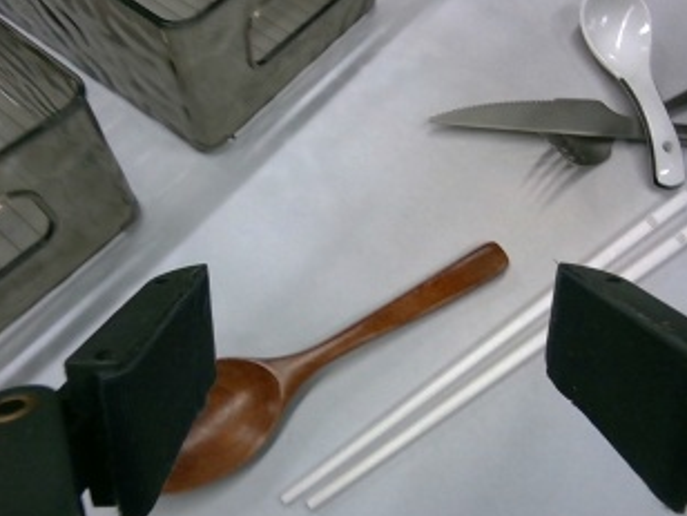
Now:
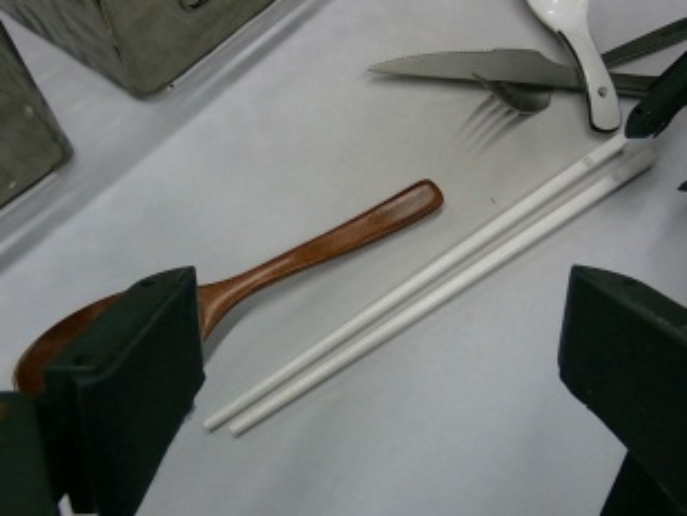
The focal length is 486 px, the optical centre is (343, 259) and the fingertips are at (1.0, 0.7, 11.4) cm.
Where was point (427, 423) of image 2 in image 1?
[497, 496]
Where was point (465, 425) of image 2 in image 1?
[534, 500]
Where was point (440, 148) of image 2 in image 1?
[502, 205]
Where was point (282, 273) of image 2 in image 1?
[353, 344]
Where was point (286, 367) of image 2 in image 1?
[361, 437]
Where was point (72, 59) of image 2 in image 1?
[134, 108]
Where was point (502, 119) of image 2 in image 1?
[564, 173]
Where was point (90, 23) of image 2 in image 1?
[161, 84]
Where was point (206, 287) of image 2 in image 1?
[280, 359]
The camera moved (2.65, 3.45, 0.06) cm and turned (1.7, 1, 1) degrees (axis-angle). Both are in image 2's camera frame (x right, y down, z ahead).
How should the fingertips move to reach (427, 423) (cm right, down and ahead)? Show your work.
Same point in image 1: (497, 496)
Lens distortion: small
Corrected for the turn = (497, 496) rotated by (-1.7, -1, -1) degrees = (494, 510)
Disparity in y = 510 - 423 = 87 px
Pixels from centre = 510 - 259 = 251 px
Depth = (focal length * move down - pixels from centre * move ahead) / disparity = (486 * 3.45 - 251 * 0.06) / 87 = (1676.7 - 15.06) / 87 = 1661.64 / 87 = 19.1 cm
Right of the camera = (x - centre x) * depth / focal length = (427 - 343) * 19.1 / 486 = 3.3 cm
Down from the camera = (y - centre y) * depth / focal length = (423 - 259) * 19.1 / 486 = 6.4 cm
Offset = (right, down, depth) - fingertips = (3.3, 6.4, 19.1) - (1.0, 0.7, 11.4) = (2.3, 5.7, 7.7) cm
Between the fingers? no
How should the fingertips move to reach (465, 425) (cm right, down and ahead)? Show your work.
Same point in image 1: (534, 500)
Lens distortion: small
Corrected for the turn = (534, 500) rotated by (-1.7, -1, -1) degrees = (531, 513)
Disparity in y = 513 - 425 = 88 px
Pixels from centre = 513 - 259 = 254 px
Depth = (focal length * move down - pixels from centre * move ahead) / disparity = (486 * 3.45 - 254 * 0.06) / 88 = (1676.7 - 15.24) / 88 = 1661.46 / 88 = 18.9 cm
Right of the camera = (x - centre x) * depth / focal length = (465 - 343) * 18.9 / 486 = 4.7 cm
Down from the camera = (y - centre y) * depth / focal length = (425 - 259) * 18.9 / 486 = 6.5 cm
Offset = (right, down, depth) - fingertips = (4.7, 6.5, 18.9) - (1.0, 0.7, 11.4) = (3.7, 5.8, 7.5) cm
Between the fingers? no
